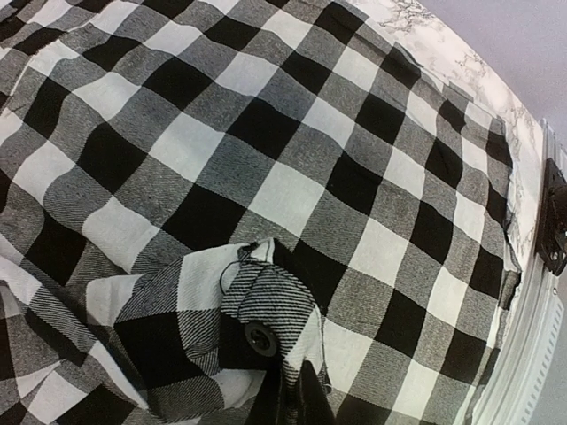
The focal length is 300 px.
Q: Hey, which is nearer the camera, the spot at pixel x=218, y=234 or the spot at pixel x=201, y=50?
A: the spot at pixel x=218, y=234
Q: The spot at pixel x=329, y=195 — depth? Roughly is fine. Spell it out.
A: twenty centimetres
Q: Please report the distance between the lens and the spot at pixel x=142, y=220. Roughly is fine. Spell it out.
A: sixteen centimetres
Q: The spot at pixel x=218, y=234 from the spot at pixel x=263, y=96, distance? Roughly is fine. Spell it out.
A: eleven centimetres
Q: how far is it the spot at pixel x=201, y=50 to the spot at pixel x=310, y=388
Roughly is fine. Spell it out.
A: twenty-five centimetres
